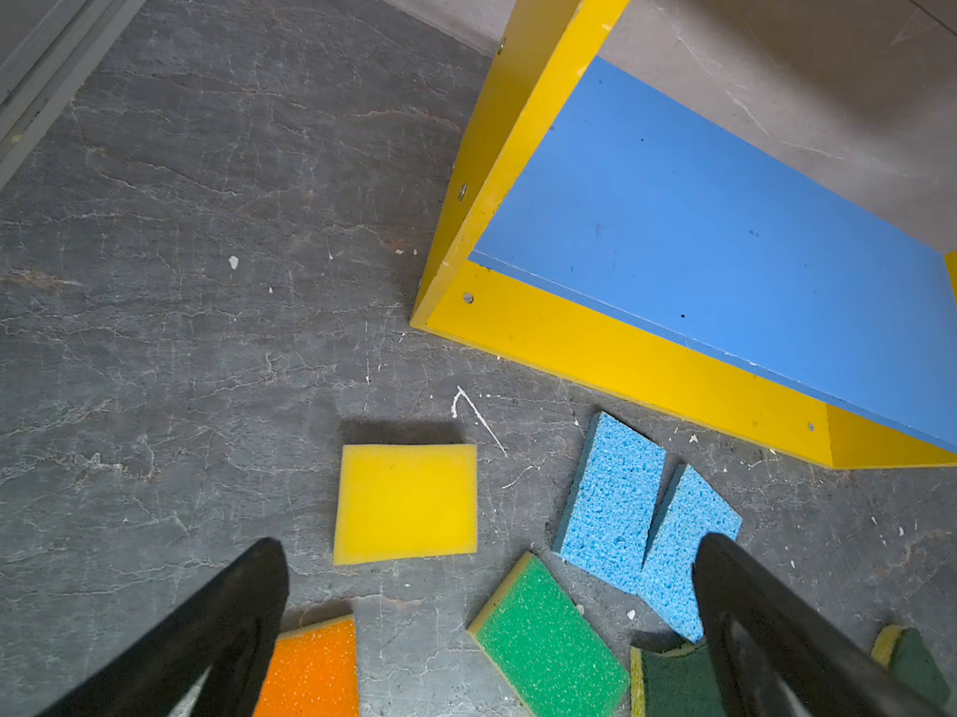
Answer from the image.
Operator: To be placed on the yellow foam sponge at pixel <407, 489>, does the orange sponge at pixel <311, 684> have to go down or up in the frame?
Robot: up
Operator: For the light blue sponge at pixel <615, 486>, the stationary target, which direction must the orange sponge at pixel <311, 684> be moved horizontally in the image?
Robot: right
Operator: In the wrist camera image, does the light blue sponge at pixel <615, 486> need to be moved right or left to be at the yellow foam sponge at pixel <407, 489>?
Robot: left
